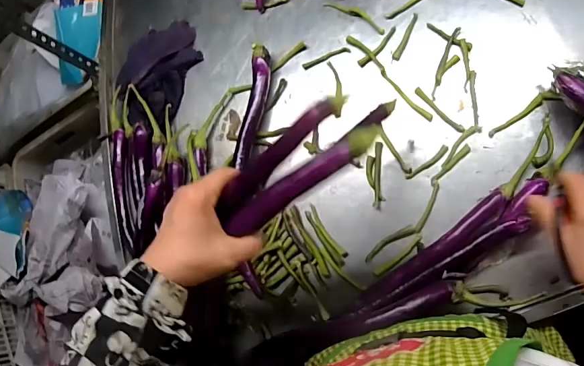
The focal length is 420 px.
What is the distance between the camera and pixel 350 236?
0.56 m

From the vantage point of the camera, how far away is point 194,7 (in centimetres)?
72.6

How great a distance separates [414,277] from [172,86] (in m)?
0.49

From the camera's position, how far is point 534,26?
504 mm

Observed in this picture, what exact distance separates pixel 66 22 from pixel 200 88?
541 mm

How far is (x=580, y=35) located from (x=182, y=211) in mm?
590

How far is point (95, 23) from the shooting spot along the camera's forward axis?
2.946ft

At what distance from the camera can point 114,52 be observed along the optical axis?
782mm

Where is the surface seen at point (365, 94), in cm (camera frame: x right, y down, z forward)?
(10.3, -12.7, 57.7)

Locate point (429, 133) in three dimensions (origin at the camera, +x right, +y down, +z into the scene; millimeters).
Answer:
(187, -67, 541)

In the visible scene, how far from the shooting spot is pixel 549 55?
1.623 ft

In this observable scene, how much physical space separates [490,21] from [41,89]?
3.949 ft

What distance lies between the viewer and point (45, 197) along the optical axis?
799mm

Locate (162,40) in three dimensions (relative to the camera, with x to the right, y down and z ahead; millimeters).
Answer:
(-242, -247, 691)

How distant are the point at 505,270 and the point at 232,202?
363mm

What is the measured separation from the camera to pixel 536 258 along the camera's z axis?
0.47m

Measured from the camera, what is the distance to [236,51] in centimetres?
66.7
